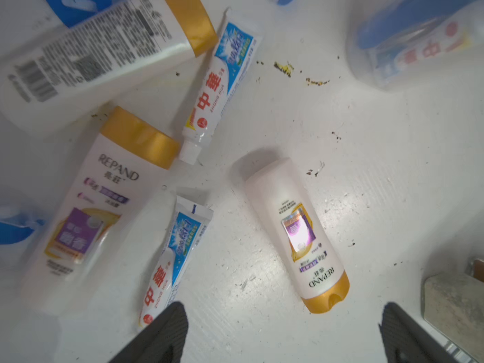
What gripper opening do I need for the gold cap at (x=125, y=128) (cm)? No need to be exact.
~2 centimetres
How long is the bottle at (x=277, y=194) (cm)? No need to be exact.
~11 centimetres
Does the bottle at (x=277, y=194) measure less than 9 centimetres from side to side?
Yes
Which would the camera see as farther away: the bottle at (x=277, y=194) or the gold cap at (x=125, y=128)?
The bottle
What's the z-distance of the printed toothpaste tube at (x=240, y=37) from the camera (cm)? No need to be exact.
~16 centimetres
